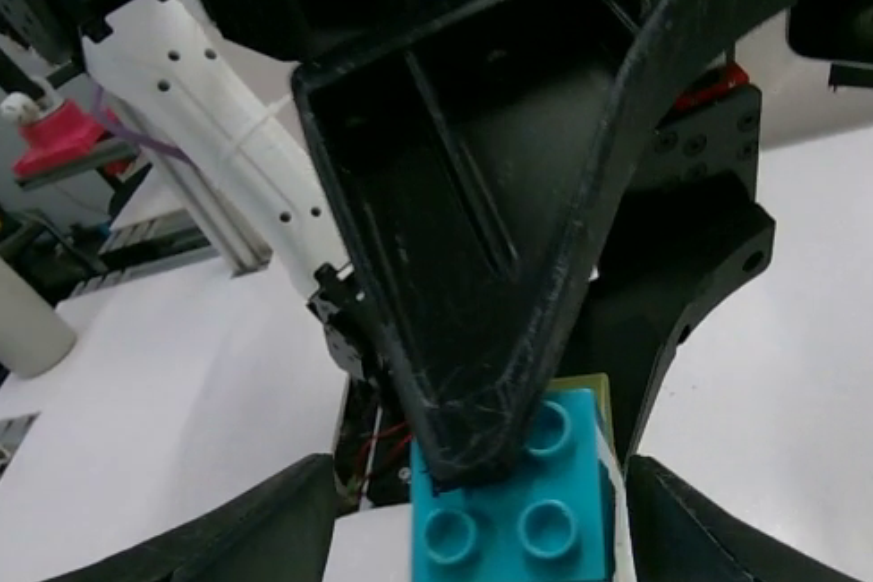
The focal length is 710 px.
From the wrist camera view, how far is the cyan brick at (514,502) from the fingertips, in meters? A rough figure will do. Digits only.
0.04
